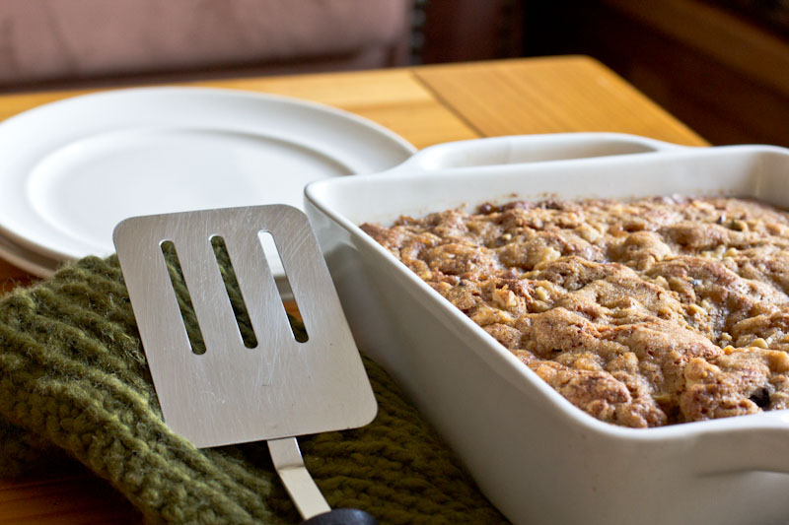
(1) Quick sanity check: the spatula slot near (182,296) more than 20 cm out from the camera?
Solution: Yes
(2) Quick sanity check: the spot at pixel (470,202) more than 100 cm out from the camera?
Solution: No
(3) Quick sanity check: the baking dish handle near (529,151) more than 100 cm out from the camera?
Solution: No
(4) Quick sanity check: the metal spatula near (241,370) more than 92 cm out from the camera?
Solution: No
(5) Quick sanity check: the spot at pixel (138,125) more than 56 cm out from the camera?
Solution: Yes
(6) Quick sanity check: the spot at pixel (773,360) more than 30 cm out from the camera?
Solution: Yes
